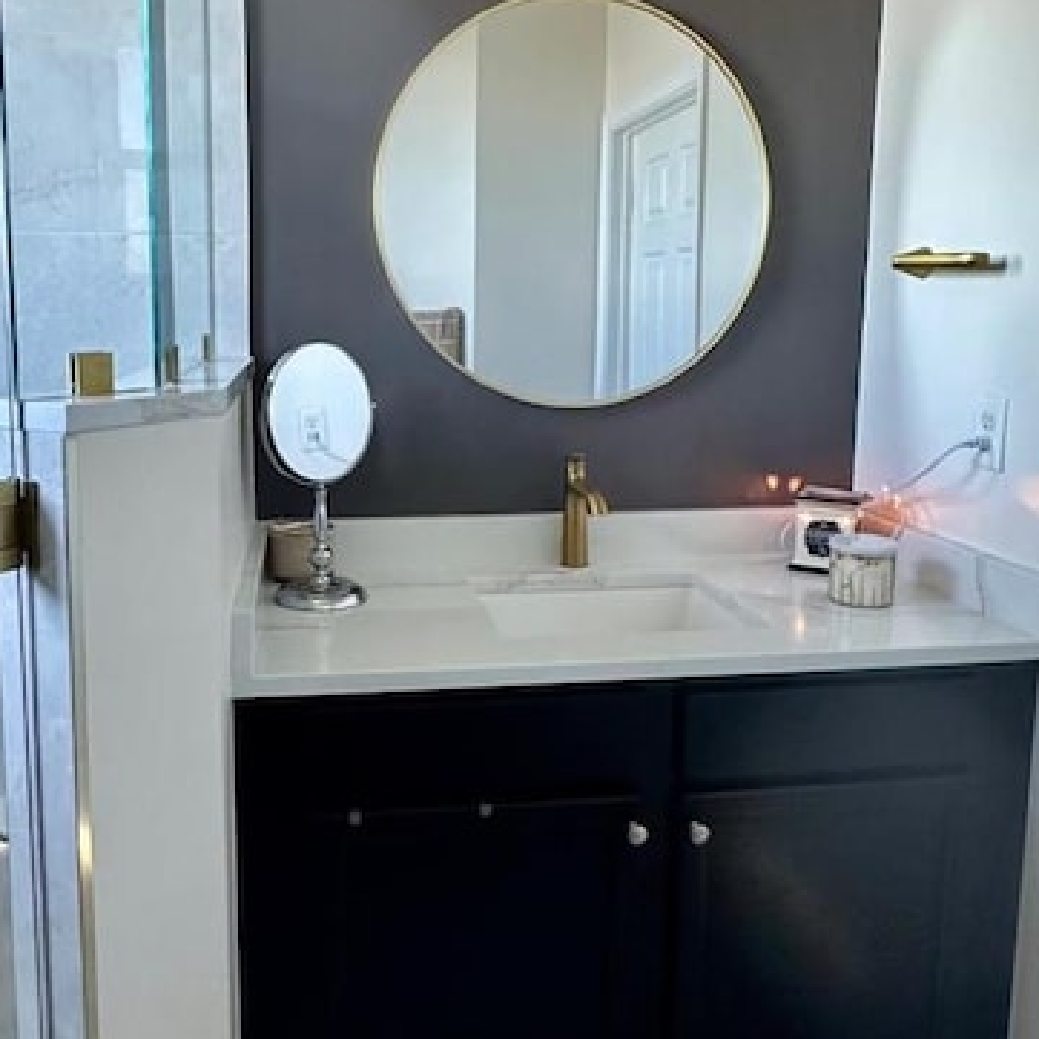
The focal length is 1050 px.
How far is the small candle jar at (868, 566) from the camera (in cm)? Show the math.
Endpoints: (863, 532), (863, 609)
Actual size: about 12.6 cm
Size in pixels = 609 - 532 = 77 px
Depth = focal length * actual size / size in pixels = 1050 * 12.6 / 77 = 171.8 cm
